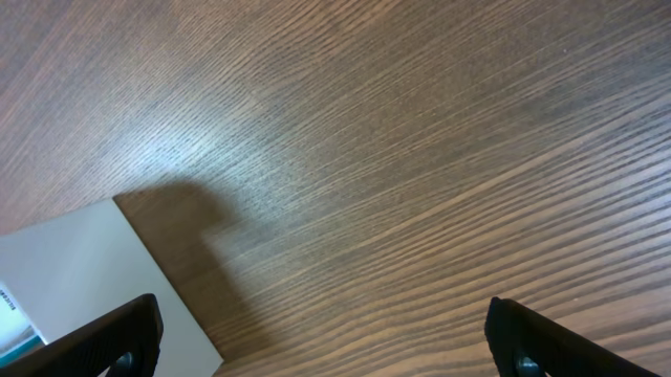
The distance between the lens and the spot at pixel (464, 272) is 9.2 in.
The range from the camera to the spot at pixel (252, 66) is 9.2 in.
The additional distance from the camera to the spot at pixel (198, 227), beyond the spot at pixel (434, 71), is 3.3 in.
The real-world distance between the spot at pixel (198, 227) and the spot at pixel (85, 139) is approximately 5.1 in.
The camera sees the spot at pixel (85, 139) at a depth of 11.6 in.
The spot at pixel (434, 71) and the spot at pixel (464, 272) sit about 5.3 in from each other.
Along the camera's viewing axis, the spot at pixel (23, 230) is 9.2 in out.
